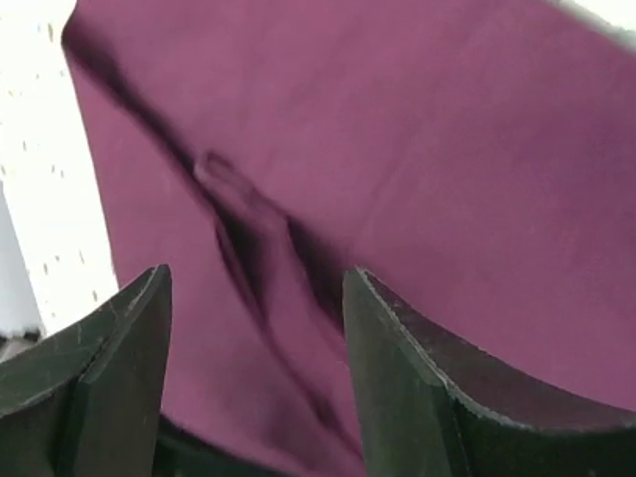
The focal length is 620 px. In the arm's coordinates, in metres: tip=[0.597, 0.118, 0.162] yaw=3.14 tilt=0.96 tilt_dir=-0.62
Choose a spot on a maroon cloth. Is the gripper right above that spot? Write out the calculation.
Maroon cloth: at (318, 93)
Spot straight below the gripper: (539, 161)
Gap right in the picture ≈ -0.118 m
Gap up in the picture ≈ 0.008 m
Picture right, in the arm's axes = (cos(yaw), sin(yaw)) = (cos(3.14), sin(3.14)) = (-1.000, 0.002)
Picture up, in the arm's axes = (-sin(yaw), cos(yaw)) = (-0.002, -1.000)
Move = gap right · picture right + gap up · picture up = -0.118 · (-1.000, 0.002) + 0.008 · (-0.002, -1.000) = (0.118, -0.008) m
Target = tip + move = (0.597, 0.118) + (0.118, -0.008) = (0.715, 0.110) m
Length of the move = √(0.118² + (-0.008)²) = 0.118 m
Lined up (within 0.02 m)? 0.118 ≥ 0.02, so no
